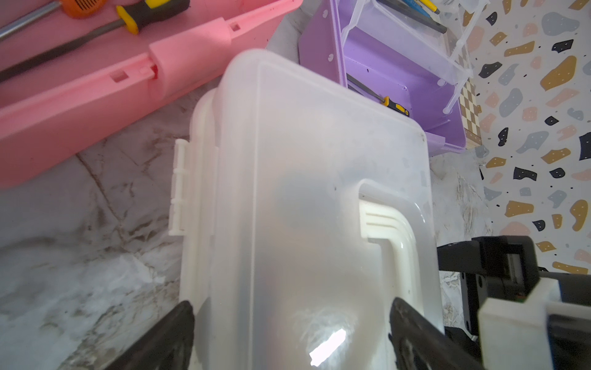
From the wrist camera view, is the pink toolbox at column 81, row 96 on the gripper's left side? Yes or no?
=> yes
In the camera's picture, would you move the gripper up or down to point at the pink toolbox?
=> Head up to aim at the pink toolbox.
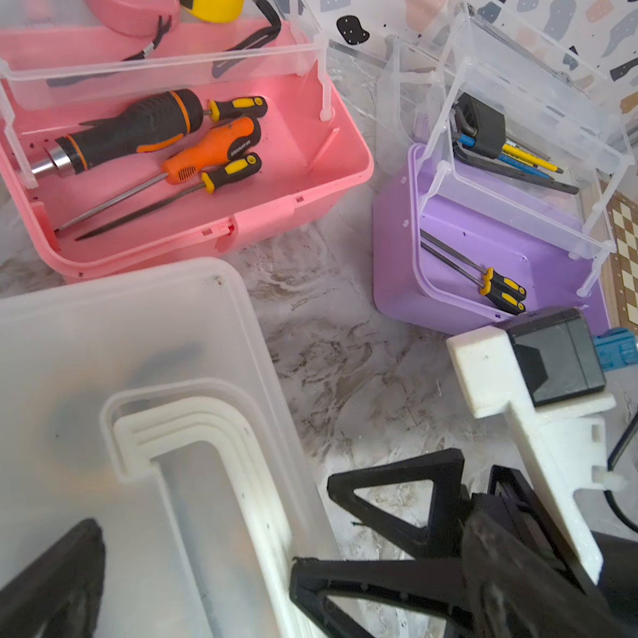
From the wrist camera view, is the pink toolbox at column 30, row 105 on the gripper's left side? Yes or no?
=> yes
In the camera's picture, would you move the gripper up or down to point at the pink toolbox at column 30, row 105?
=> Head up to aim at the pink toolbox at column 30, row 105.
